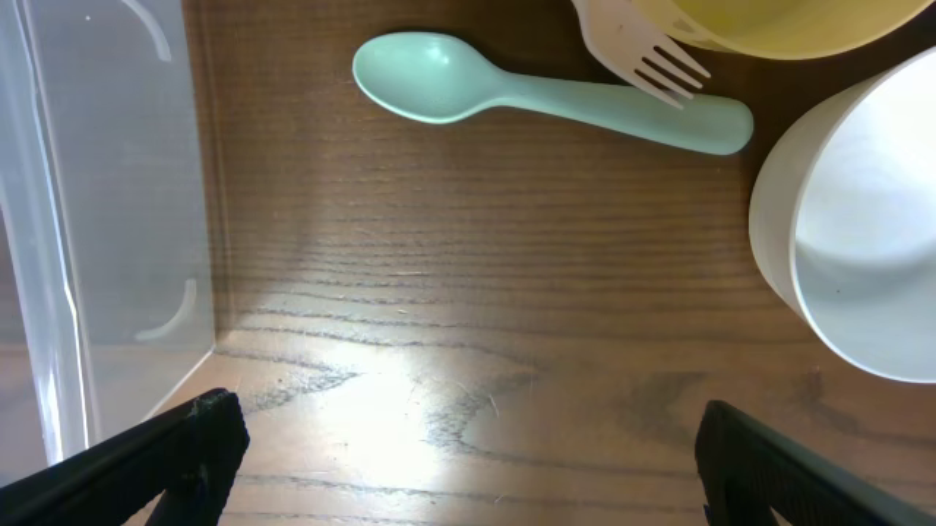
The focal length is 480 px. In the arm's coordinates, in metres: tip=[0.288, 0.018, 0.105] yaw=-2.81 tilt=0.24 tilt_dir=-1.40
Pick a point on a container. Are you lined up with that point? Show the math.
Container: at (103, 187)
Going straight down, the gripper lands at: (454, 288)
Gap right in the image ≈ -0.148 m
Gap up in the image ≈ 0.044 m
Image right, in the arm's axes = (cos(yaw), sin(yaw)) = (cos(-2.81), sin(-2.81)) = (-0.946, -0.326)
Image up, in the arm's axes = (-sin(yaw), cos(yaw)) = (0.326, -0.946)
Move = gap right × image right + gap up × image up = -0.148 × (-0.946, -0.326) + 0.044 × (0.326, -0.946) = (0.154, 0.007) m
Target = tip + move = (0.288, 0.018) + (0.154, 0.007) = (0.442, 0.025) m
Distance to move = √(0.154² + 0.007²) = 0.154 m
Lined up (within 0.02 m)? 0.154 ≥ 0.02, so no
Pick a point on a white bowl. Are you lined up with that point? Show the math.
White bowl: at (843, 199)
Going straight down, the gripper lands at: (454, 288)
Gap right in the image ≈ 0.166 m
Gap up in the image ≈ 0.041 m
Image right, in the arm's axes = (cos(yaw), sin(yaw)) = (cos(-2.81), sin(-2.81)) = (-0.946, -0.326)
Image up, in the arm's axes = (-sin(yaw), cos(yaw)) = (0.326, -0.946)
Move = gap right × image right + gap up × image up = 0.166 × (-0.946, -0.326) + 0.041 × (0.326, -0.946) = (-0.144, -0.093) m
Target = tip + move = (0.288, 0.018) + (-0.144, -0.093) = (0.144, -0.075) m
Distance to move = √((-0.144)² + (-0.093)²) = 0.171 m
Lined up (within 0.02 m)? 0.171 ≥ 0.02, so no
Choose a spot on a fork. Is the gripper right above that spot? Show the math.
Fork: at (625, 41)
Going straight down, the gripper lands at: (454, 288)
Gap right in the image ≈ 0.066 m
Gap up in the image ≈ 0.102 m
Image right, in the arm's axes = (cos(yaw), sin(yaw)) = (cos(-2.81), sin(-2.81)) = (-0.946, -0.326)
Image up, in the arm's axes = (-sin(yaw), cos(yaw)) = (0.326, -0.946)
Move = gap right × image right + gap up × image up = 0.066 × (-0.946, -0.326) + 0.102 × (0.326, -0.946) = (-0.029, -0.118) m
Target = tip + move = (0.288, 0.018) + (-0.029, -0.118) = (0.259, -0.100) m
Distance to move = √((-0.029)² + (-0.118)²) = 0.122 m
Lined up (within 0.02 m)? 0.122 ≥ 0.02, so no
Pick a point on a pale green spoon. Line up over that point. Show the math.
Pale green spoon: at (424, 73)
Going straight down, the gripper lands at: (454, 288)
Gap right in the image ≈ -0.012 m
Gap up in the image ≈ 0.089 m
Image right, in the arm's axes = (cos(yaw), sin(yaw)) = (cos(-2.81), sin(-2.81)) = (-0.946, -0.326)
Image up, in the arm's axes = (-sin(yaw), cos(yaw)) = (0.326, -0.946)
Move = gap right × image right + gap up × image up = -0.012 × (-0.946, -0.326) + 0.089 × (0.326, -0.946) = (0.040, -0.080) m
Target = tip + move = (0.288, 0.018) + (0.040, -0.080) = (0.328, -0.062) m
Distance to move = √(0.040² + (-0.080)²) = 0.089 m
Lined up to begin with (within 0.02 m)? 0.089 ≥ 0.02, so no
